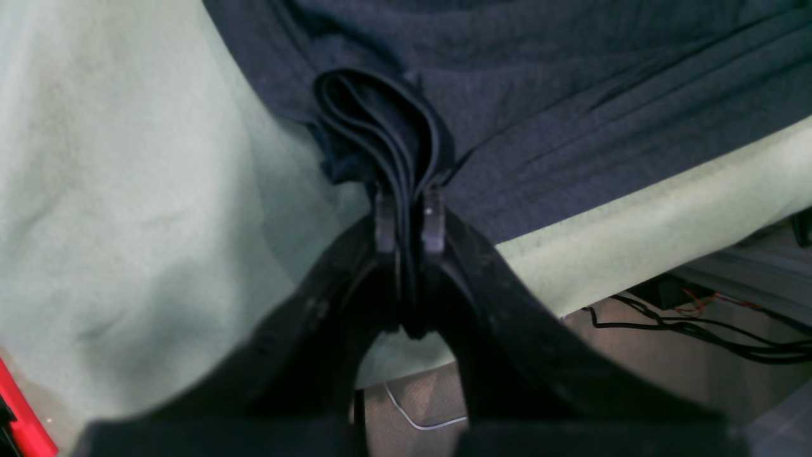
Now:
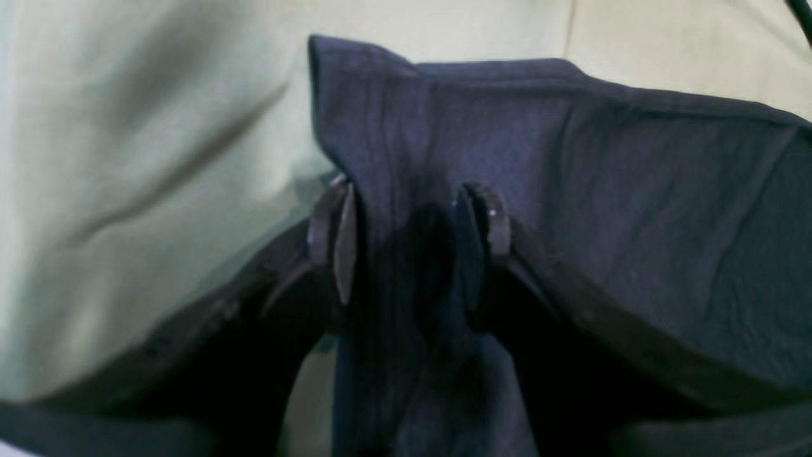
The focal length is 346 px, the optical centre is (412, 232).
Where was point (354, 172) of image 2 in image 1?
moved
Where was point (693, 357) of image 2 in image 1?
on the gripper
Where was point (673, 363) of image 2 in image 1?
on the gripper
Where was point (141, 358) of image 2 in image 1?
on the gripper
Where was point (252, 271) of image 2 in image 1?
on the gripper
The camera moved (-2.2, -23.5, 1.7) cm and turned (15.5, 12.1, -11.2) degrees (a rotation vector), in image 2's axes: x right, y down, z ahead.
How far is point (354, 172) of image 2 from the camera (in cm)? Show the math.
In image 1: it moved, so can't triangulate
Depth: about 11.6 cm
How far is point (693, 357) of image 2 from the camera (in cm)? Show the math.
In image 1: it moves with the camera, so can't triangulate
Depth: about 5.2 cm
